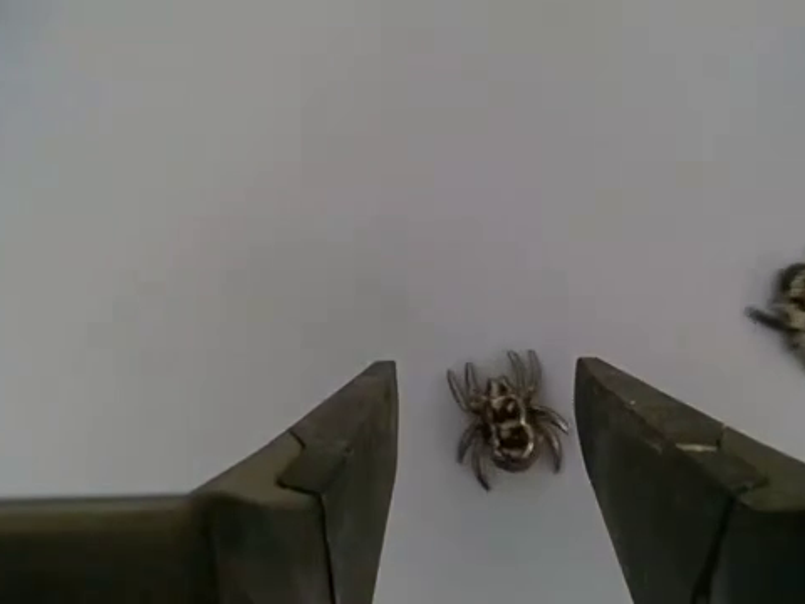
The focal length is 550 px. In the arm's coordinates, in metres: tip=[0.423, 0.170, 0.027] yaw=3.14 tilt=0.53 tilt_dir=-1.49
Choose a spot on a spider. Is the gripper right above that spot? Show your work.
Spider: pixel (503, 416)
Spot straight below the gripper: (481, 393)
Offset right in the picture ~ 0.005 m
Offset up in the picture ~ -0.005 m
Picture right, in the arm's axes = (cos(yaw), sin(yaw)) = (cos(3.14), sin(3.14)) = (-1.000, 0.002)
Picture up, in the arm's axes = (-sin(yaw), cos(yaw)) = (-0.002, -1.000)
Move = offset right * picture right + offset up * picture up = 0.005 * (-1.000, 0.002) + (-0.005) * (-0.002, -1.000) = (-0.005, 0.005) m
Goal = tip + move = (0.423, 0.170) + (-0.005, 0.005) = (0.418, 0.175) m
Length of the move = sqrt((-0.005)**2 + 0.005**2) = 0.007 m
Lined up (within 0.02 m)? 0.007 < 0.02, so yes
